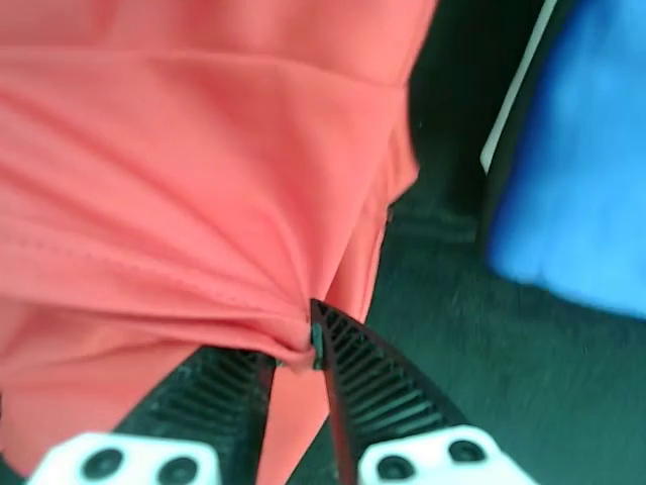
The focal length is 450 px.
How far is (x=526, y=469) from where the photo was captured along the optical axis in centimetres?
20.2

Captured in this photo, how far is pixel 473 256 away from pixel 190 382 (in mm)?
121

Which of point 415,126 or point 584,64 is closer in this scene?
point 584,64

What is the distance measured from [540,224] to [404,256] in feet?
0.188

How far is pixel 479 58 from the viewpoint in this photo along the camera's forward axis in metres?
0.160

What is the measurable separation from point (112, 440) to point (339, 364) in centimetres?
4.8

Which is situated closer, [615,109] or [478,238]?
[615,109]

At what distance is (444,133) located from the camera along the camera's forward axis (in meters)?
0.166

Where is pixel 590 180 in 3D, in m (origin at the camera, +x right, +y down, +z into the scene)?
(0.069, -0.017, 0.124)

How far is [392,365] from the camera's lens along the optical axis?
103 mm

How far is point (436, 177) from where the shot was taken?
0.170 meters

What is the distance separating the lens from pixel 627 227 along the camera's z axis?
0.415 ft

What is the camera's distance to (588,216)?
0.416ft

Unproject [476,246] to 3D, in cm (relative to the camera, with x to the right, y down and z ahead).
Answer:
(5.4, 0.1, 17.6)

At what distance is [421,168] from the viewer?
0.169m

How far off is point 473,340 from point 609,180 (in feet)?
0.284

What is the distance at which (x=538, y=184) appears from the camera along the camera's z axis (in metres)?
0.129

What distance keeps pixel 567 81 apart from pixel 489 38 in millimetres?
49

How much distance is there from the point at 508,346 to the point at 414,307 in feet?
0.142

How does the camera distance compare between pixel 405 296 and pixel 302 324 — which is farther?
pixel 405 296

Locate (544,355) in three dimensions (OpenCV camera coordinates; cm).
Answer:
(8.6, 4.6, 18.9)
